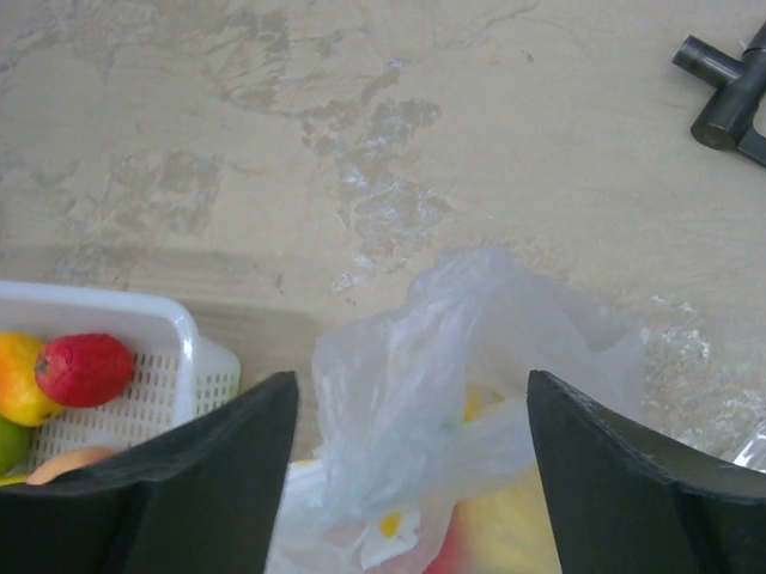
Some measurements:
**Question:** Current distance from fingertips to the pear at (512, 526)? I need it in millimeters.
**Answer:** 254mm

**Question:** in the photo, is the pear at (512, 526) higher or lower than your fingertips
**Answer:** lower

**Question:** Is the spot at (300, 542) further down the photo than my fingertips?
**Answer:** yes

